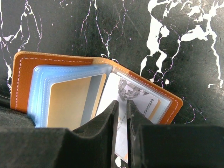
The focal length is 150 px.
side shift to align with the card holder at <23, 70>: Left 6 cm
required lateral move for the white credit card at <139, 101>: Right
